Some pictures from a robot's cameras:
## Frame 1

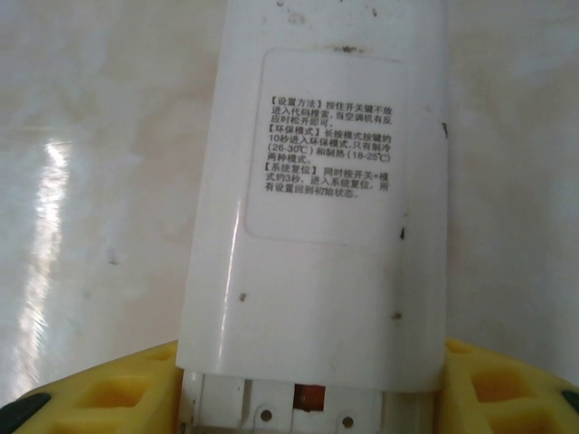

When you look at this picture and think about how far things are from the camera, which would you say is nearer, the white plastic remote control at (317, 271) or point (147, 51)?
white plastic remote control at (317, 271)
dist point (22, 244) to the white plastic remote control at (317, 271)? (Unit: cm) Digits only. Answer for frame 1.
13.8
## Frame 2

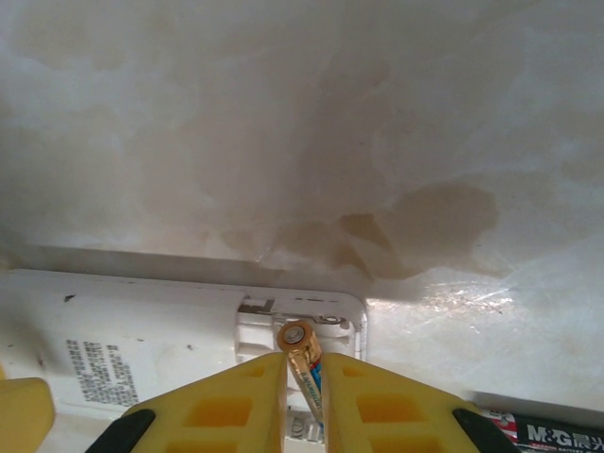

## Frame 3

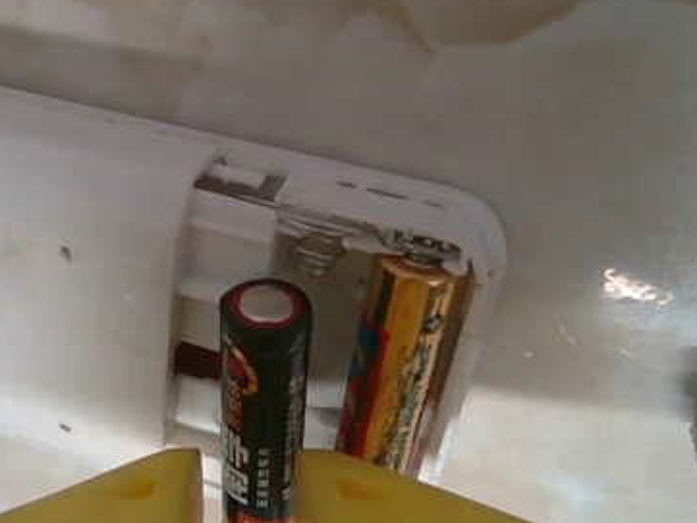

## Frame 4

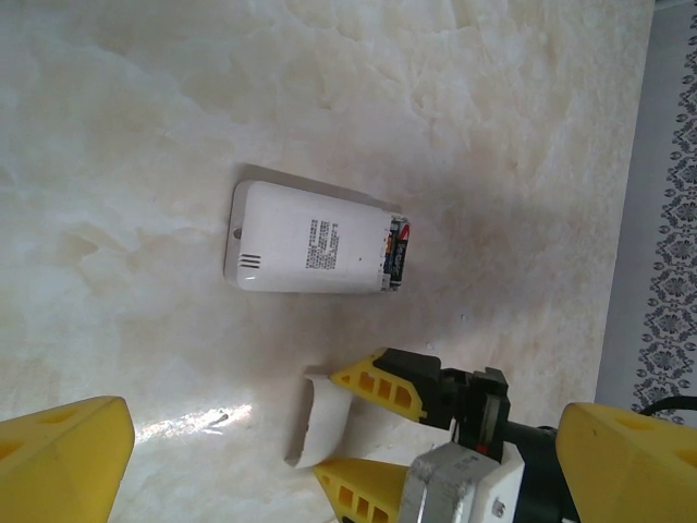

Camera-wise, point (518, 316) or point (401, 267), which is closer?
point (401, 267)
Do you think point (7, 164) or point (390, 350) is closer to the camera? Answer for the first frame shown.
point (390, 350)
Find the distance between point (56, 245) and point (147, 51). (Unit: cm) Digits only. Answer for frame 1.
9.4
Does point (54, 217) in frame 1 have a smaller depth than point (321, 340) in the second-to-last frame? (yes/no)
no
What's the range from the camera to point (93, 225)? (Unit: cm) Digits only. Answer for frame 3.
8.6
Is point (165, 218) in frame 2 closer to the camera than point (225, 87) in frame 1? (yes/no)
no
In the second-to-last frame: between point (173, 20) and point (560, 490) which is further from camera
point (560, 490)
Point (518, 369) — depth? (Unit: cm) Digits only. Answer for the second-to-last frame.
10.4
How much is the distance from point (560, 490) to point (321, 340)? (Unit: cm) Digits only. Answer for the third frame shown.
4.3
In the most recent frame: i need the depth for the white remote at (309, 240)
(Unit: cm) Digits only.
22.3
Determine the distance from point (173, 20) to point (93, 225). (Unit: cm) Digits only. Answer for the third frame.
2.7
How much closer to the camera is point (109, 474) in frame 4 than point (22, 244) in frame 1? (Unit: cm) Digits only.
5.9
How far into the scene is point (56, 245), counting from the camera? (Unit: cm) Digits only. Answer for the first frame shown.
14.7
